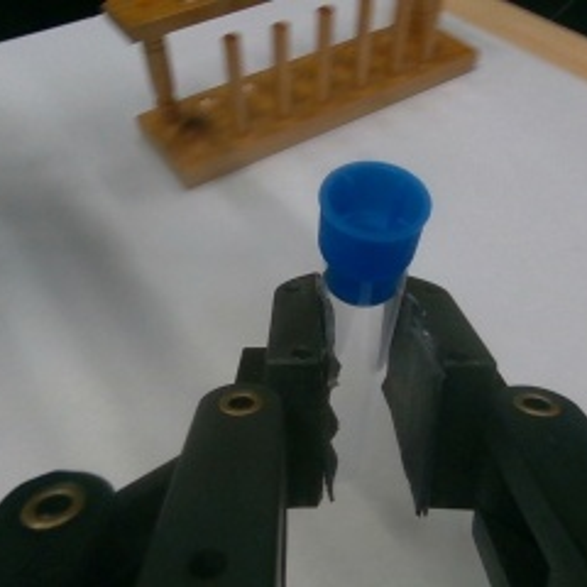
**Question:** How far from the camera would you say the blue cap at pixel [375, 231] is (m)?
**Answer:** 0.070 m

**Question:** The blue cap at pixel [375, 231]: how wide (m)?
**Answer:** 0.013 m

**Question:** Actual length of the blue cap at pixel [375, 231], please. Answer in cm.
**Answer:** 2.0 cm

